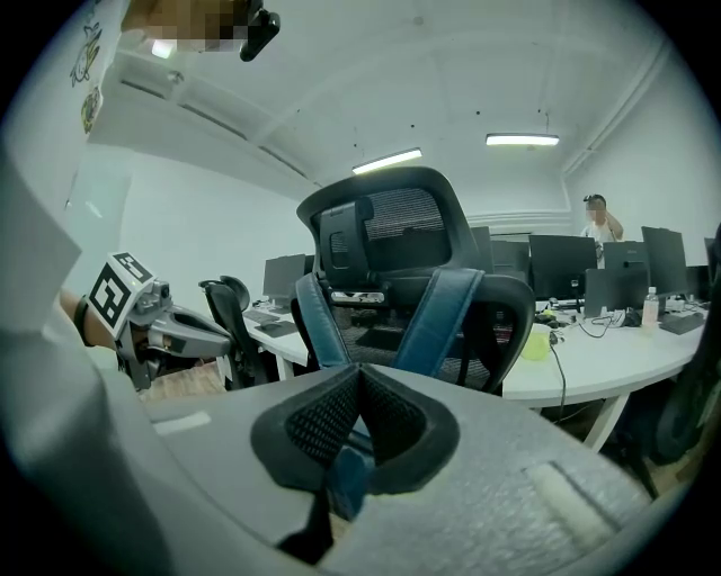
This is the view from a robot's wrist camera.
<question>What distance separates the spot at pixel (269, 190) from the camera (millimeters)?</question>
<answer>Approximately 2498 millimeters.</answer>
<question>Depth estimate for the spot at pixel (283, 305), please. (Unit: millimeters)</question>
<answer>Depth: 1389 millimeters.</answer>
<question>How far does the spot at pixel (443, 278) sit from the spot at pixel (322, 163) (millimeters)?</question>
<answer>Roughly 3644 millimeters.</answer>
